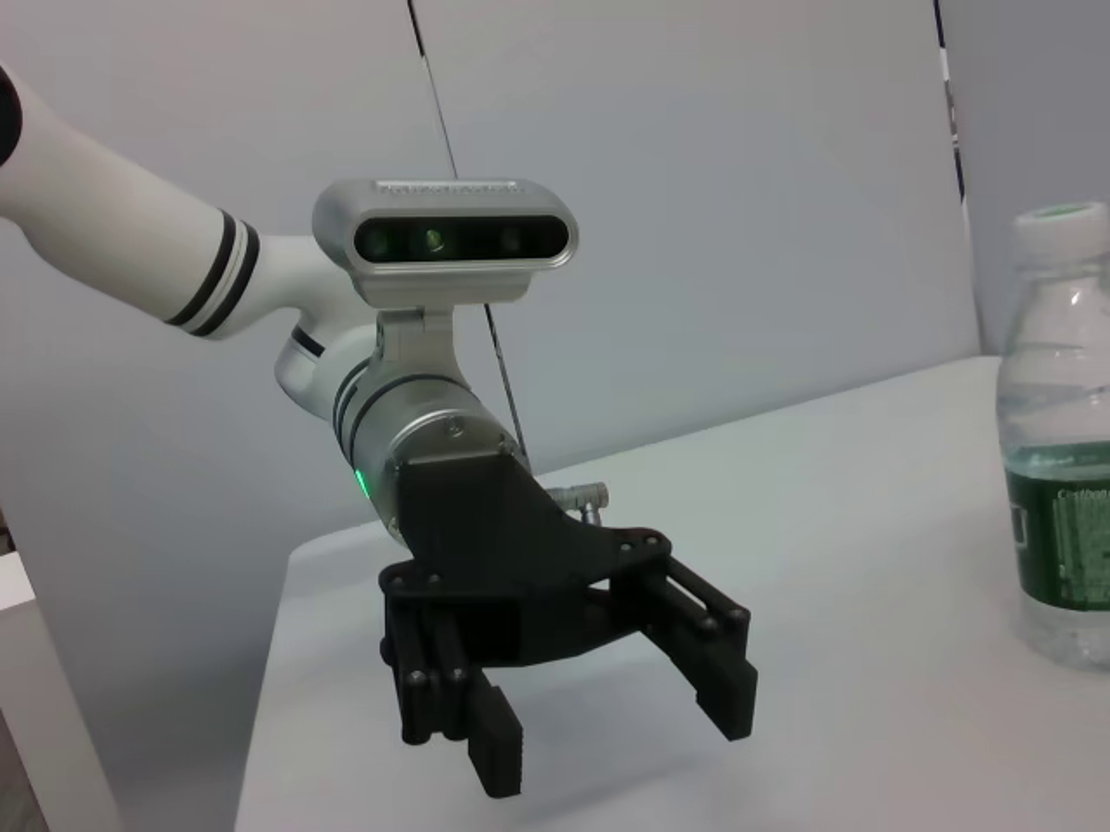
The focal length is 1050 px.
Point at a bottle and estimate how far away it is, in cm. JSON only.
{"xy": [1053, 377], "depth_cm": 38.8}
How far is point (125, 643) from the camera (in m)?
0.832
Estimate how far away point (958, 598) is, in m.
0.495
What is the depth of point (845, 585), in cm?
53.6
